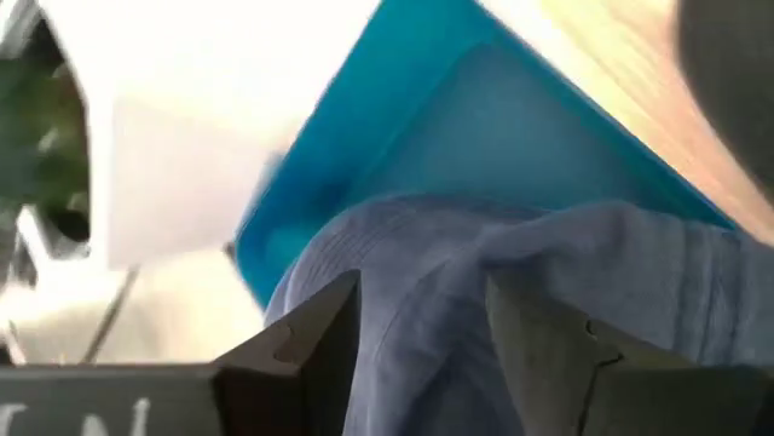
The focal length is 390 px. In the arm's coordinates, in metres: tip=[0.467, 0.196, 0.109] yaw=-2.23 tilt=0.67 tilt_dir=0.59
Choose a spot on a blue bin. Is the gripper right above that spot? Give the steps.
Blue bin: pixel (450, 115)
Spot straight below the gripper: (460, 273)
Error right in the picture: about -0.052 m
Error up in the picture: about 0.060 m
Picture right, in the arm's axes = (cos(yaw), sin(yaw)) = (cos(-2.23), sin(-2.23)) = (-0.612, -0.790)
Picture up, in the arm's axes = (-sin(yaw), cos(yaw)) = (0.790, -0.612)
Move = error right * picture right + error up * picture up = -0.052 * (-0.612, -0.790) + 0.060 * (0.790, -0.612) = (0.079, 0.004) m
Target = tip + move = (0.467, 0.196) + (0.079, 0.004) = (0.546, 0.200) m
Distance to move = sqrt(0.079^2 + 0.004^2) = 0.079 m
Lined up (within 0.02 m)? 0.079 >= 0.02, so no
